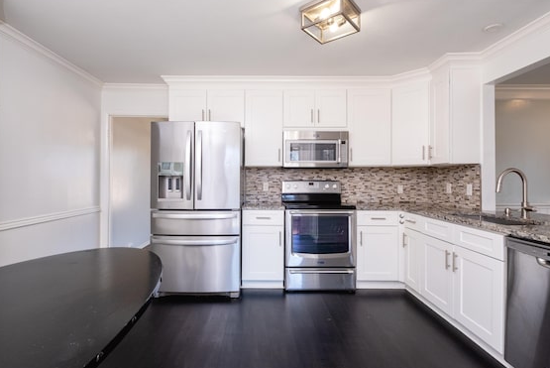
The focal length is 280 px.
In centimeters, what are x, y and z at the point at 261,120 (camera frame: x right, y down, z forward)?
(-15, -74, 321)

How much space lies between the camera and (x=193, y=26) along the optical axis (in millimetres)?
2145

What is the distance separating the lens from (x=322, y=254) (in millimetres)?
2916

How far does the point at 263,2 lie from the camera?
1819mm

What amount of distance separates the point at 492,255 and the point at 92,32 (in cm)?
337

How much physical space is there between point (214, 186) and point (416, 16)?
2.23 m

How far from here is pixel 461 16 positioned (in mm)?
1925

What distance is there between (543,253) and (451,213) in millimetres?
922

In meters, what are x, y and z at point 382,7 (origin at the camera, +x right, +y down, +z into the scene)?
(0.73, -1.20, 1.82)

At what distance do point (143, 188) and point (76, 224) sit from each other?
1602 mm

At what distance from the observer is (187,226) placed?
2.81 meters

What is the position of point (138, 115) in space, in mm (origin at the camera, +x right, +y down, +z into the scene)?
(-1713, -865, 3577)

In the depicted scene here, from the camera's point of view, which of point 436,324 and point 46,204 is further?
point 46,204

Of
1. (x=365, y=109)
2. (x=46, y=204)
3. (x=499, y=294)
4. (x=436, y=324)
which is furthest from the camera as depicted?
(x=365, y=109)

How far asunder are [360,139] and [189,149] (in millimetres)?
1892

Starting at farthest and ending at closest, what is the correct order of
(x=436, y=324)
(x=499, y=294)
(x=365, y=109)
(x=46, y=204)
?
(x=365, y=109), (x=46, y=204), (x=436, y=324), (x=499, y=294)

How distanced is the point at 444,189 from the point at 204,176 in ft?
8.71

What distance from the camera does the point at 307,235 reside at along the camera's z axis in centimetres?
294

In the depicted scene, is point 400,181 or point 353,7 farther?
point 400,181

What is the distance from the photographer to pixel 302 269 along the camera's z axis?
2917mm

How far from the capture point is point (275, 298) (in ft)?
9.17

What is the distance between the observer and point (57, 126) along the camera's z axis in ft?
9.20

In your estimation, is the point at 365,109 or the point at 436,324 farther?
the point at 365,109
